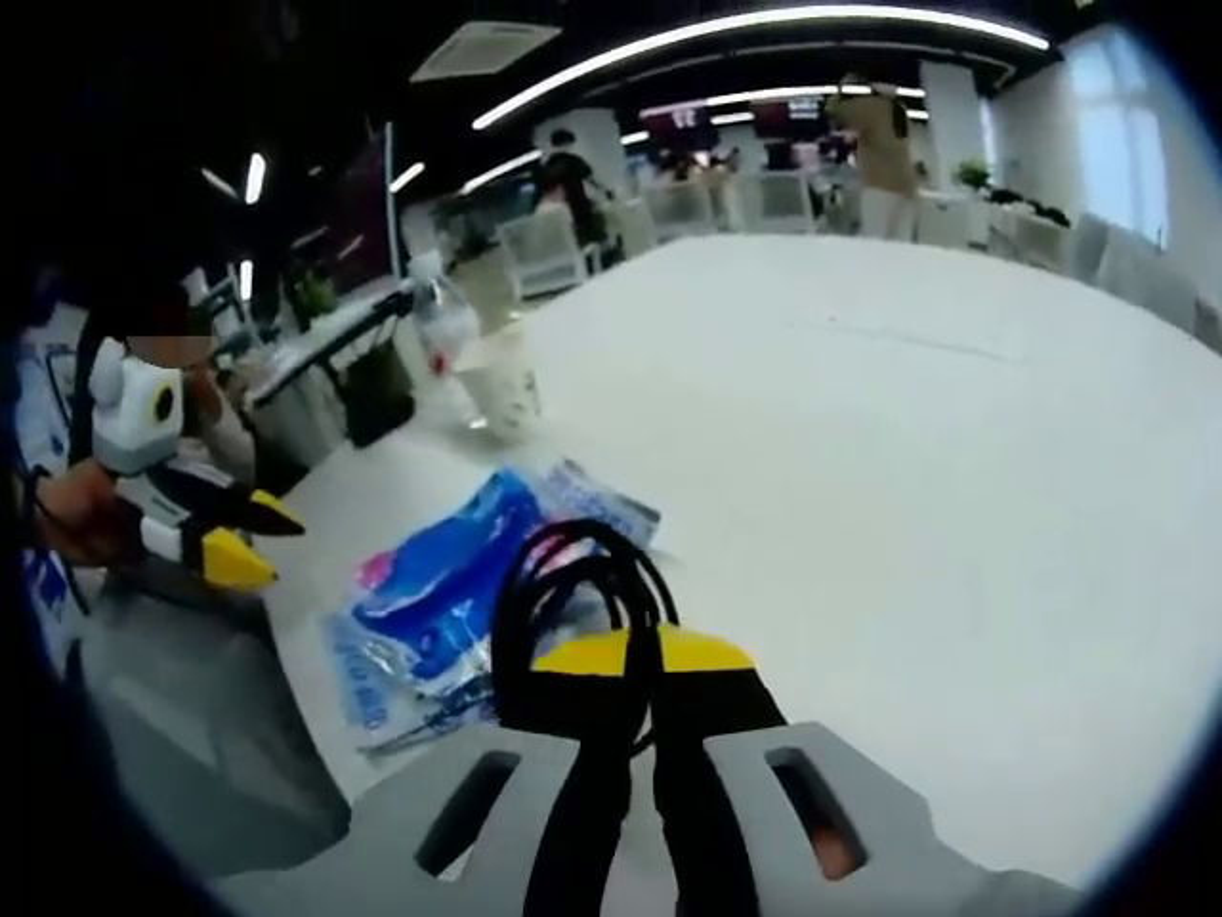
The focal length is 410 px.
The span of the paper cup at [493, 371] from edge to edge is 5.5 centimetres.
